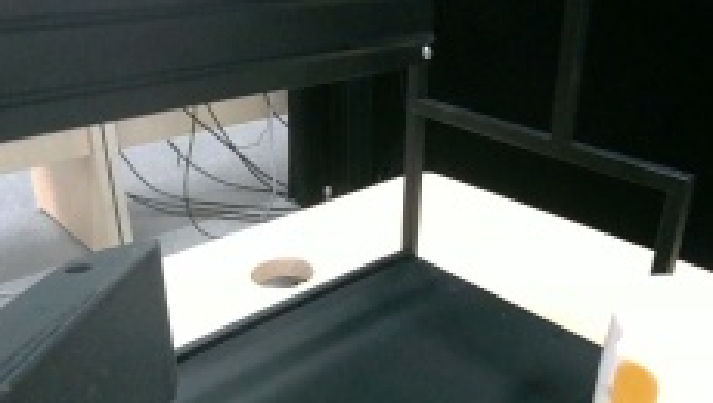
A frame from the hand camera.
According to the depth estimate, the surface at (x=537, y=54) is 1.211 metres from the camera.
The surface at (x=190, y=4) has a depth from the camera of 0.325 metres.
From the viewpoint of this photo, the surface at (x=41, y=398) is 0.068 metres away.
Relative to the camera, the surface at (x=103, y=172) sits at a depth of 1.742 metres.
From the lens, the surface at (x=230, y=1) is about 0.338 metres away.
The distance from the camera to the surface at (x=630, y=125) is 1.109 metres.
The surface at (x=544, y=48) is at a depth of 1.202 metres.
